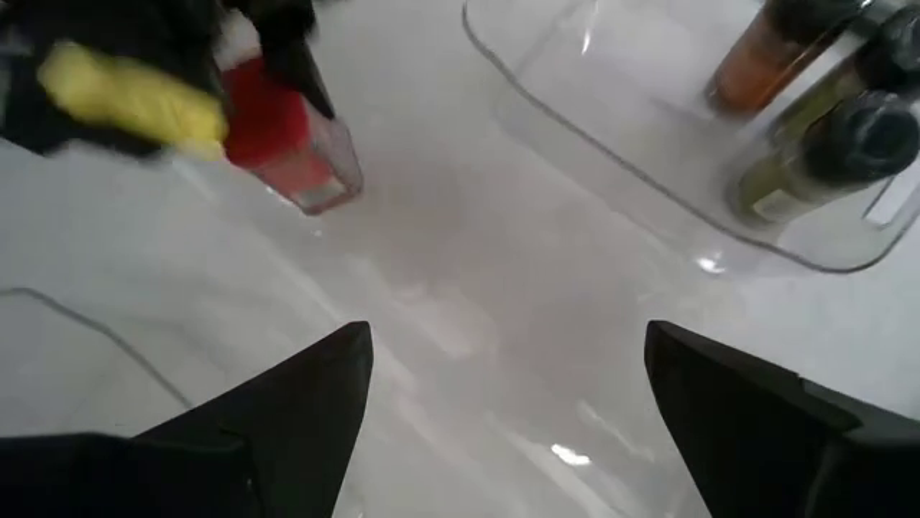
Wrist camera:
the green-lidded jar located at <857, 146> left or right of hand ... right
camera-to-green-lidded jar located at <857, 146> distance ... 9 in
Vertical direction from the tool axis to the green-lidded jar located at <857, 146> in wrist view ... up
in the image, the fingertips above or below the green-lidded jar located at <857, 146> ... below
